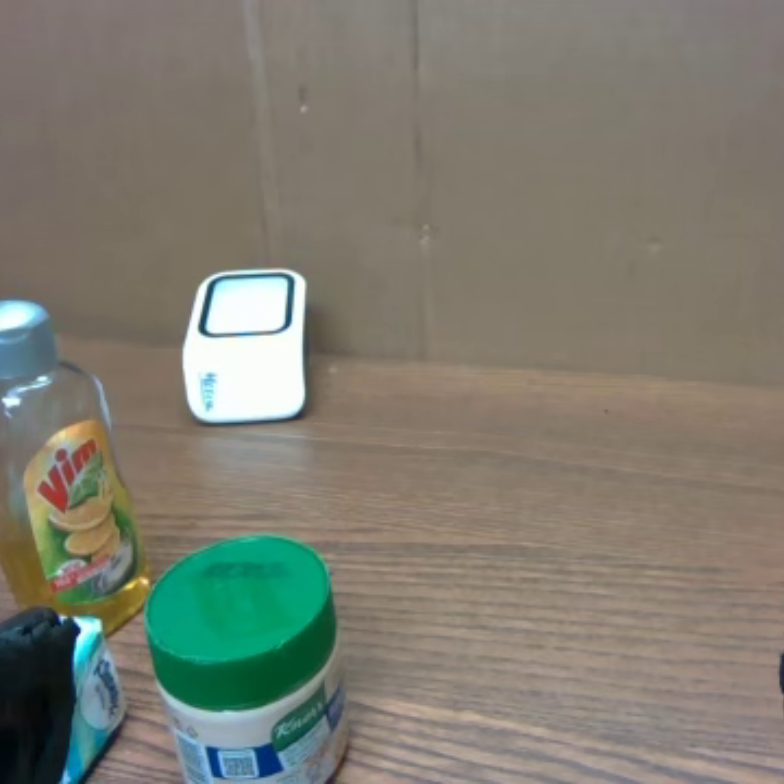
> To set a block down between the bottle at pixel <53, 497> and the jar in the image, which side of the jar should it go on, left or right?
left
> If the camera pans steadily, which direction, left or right, keeps the jar in view the longest?
left
> To bring the bottle at pixel <53, 497> and the gripper together by moving only the bottle at pixel <53, 497>, which way should it go in the camera view: left or right?
right
